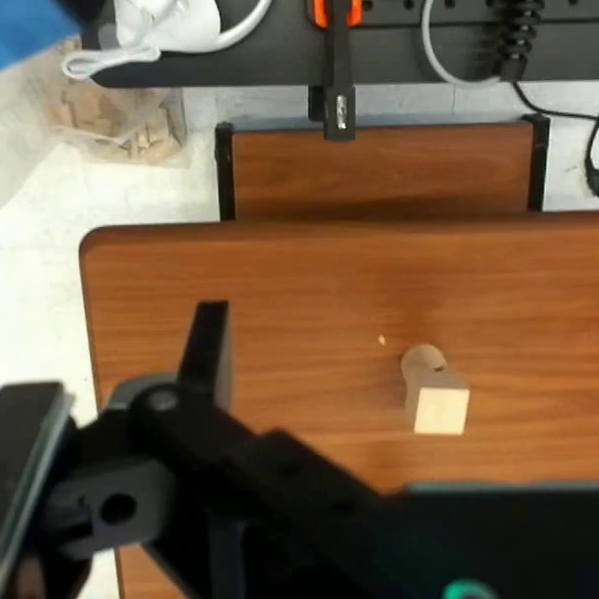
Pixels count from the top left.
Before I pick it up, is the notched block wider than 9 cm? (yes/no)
no

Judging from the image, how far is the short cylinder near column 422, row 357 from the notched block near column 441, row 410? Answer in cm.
4 cm

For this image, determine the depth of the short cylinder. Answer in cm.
48 cm

